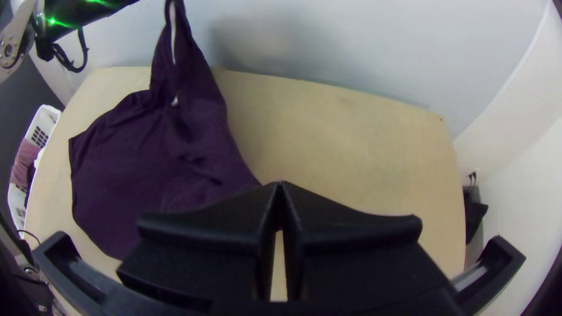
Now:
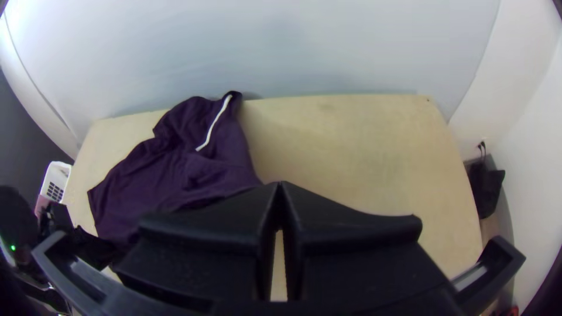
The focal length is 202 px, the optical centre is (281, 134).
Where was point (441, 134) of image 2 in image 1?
[448, 157]
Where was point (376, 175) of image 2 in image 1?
[383, 183]
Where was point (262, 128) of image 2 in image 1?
[274, 108]
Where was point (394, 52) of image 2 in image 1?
[422, 65]
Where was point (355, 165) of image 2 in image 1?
[364, 169]
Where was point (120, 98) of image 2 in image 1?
[124, 47]
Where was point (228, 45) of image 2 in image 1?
[256, 12]
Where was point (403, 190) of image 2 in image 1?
[405, 204]
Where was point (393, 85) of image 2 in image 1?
[410, 95]
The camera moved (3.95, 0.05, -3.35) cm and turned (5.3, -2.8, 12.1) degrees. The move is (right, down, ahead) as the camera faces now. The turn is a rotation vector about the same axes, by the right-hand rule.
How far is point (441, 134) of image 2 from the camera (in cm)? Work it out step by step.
In image 1: (448, 157)
Lens distortion: too large to triangulate
Depth by eye ≈ 36.6 cm
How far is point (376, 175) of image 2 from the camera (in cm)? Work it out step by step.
In image 1: (383, 183)
Lens distortion: too large to triangulate
Depth by eye ≈ 33.9 cm
